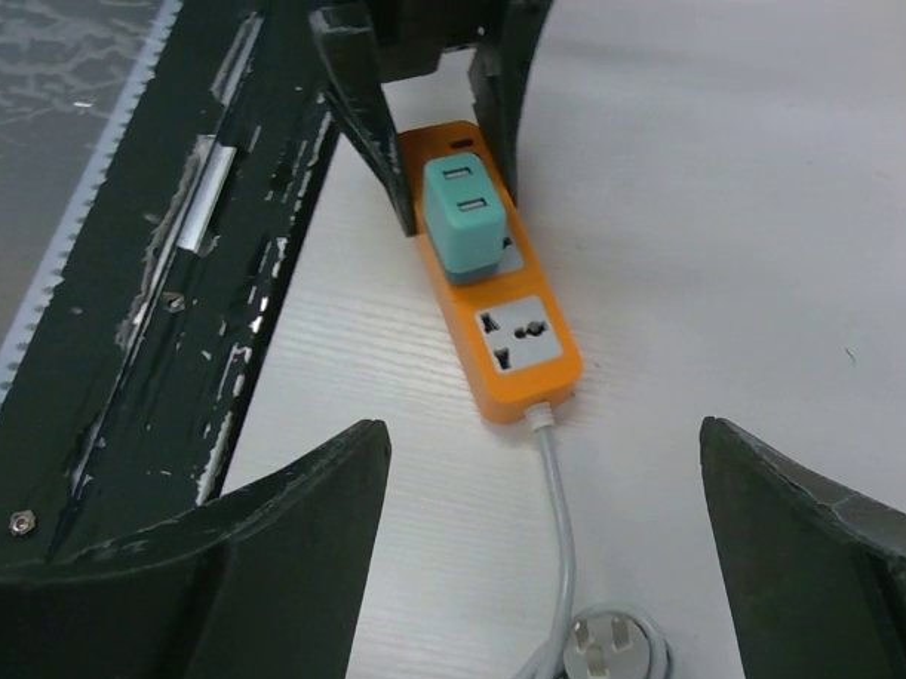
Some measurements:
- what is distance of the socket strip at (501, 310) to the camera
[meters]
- 0.303 meters.
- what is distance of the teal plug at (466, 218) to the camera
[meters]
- 0.267 meters.
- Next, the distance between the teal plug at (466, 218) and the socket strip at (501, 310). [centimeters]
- 5.3 centimeters.
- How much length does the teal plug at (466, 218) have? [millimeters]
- 56 millimeters.
